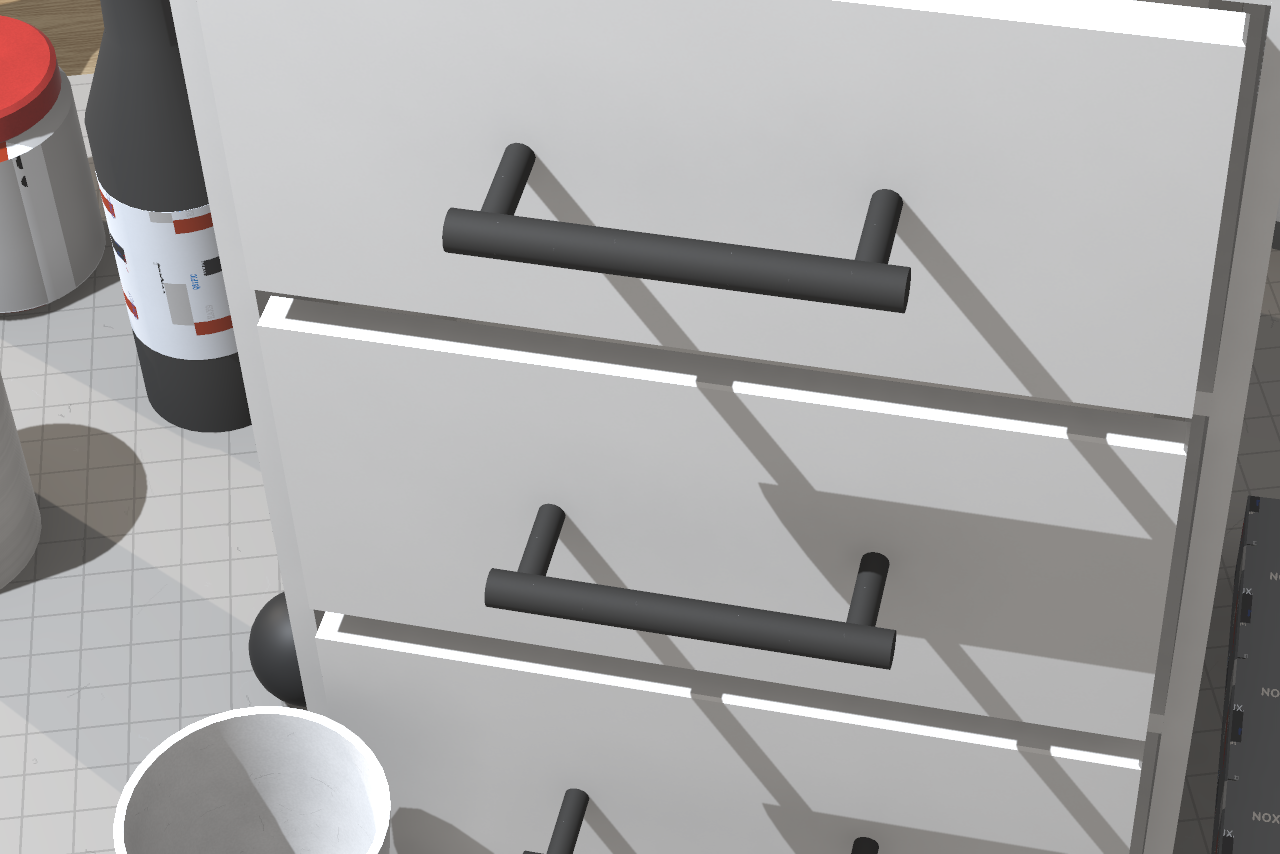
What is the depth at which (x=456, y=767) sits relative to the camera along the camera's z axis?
0.91m

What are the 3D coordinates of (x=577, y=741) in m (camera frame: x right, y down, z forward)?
(-0.019, 0.097, 0.885)

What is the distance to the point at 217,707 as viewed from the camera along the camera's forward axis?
1026 mm

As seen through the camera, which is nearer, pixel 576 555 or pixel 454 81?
pixel 454 81

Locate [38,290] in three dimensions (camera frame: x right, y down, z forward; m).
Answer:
(-0.242, -0.055, 1.160)

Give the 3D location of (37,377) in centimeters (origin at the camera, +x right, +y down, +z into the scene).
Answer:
(-24.0, -2.0, 114.6)

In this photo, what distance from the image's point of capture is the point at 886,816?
2.874 feet

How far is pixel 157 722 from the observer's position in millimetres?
1022

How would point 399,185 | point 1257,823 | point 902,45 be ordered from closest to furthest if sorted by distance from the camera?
1. point 902,45
2. point 399,185
3. point 1257,823

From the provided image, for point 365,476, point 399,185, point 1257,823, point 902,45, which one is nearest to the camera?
point 902,45

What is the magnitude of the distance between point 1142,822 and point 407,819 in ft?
0.81

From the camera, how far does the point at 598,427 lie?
78.0 cm

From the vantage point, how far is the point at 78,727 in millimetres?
1022

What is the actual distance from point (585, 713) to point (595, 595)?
101 millimetres

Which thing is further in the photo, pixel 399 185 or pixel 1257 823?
pixel 1257 823

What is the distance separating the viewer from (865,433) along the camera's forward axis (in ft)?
2.49

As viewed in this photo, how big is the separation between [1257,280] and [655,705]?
0.25m

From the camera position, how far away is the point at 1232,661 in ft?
3.22

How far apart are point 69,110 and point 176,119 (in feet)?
0.43

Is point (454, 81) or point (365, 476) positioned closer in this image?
point (454, 81)

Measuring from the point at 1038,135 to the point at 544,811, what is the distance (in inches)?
13.10

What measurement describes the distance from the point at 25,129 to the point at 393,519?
0.36 metres

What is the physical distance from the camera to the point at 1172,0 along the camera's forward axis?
84.2 cm
